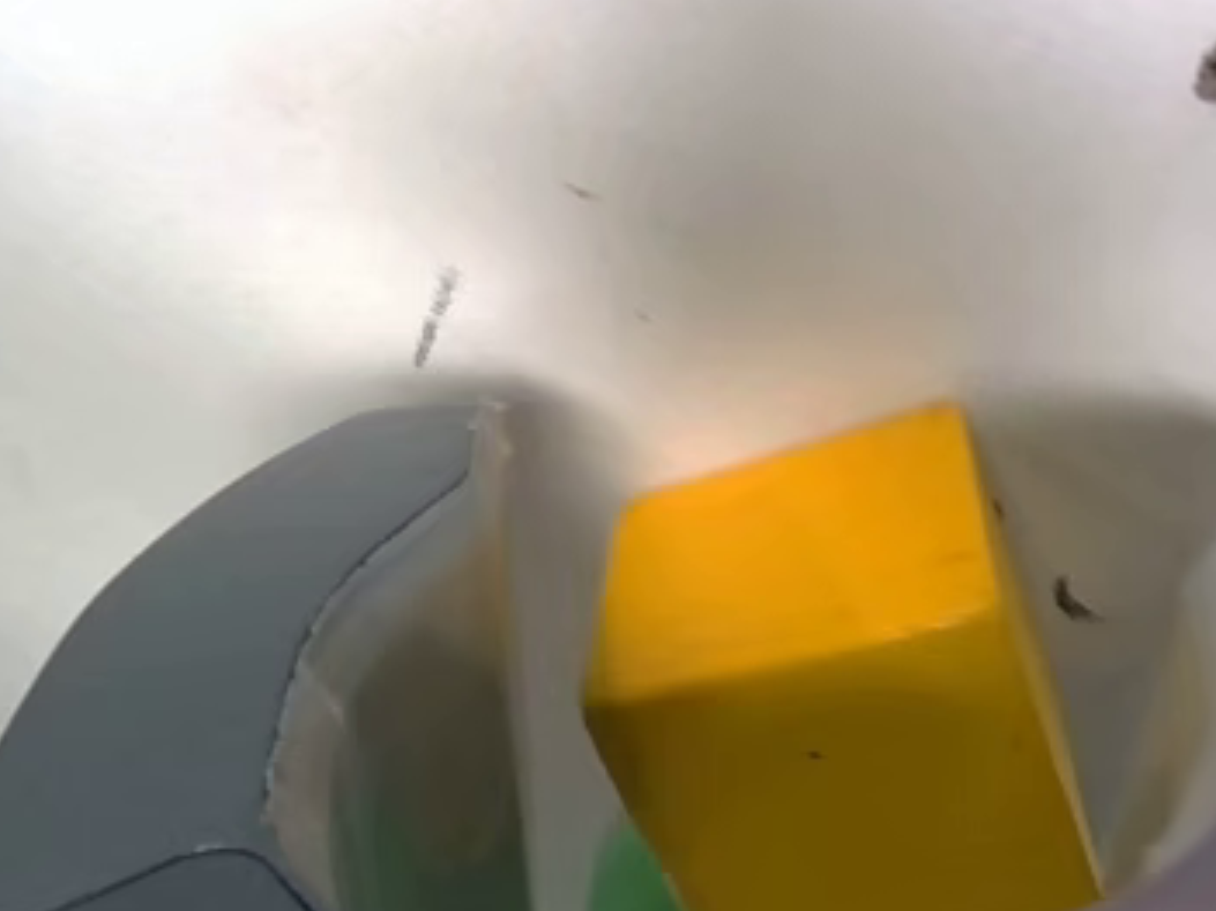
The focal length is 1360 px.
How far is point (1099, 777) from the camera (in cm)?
17.0
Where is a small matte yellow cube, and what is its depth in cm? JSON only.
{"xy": [822, 711], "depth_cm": 12.7}
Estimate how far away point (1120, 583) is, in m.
0.16
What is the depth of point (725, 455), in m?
0.16
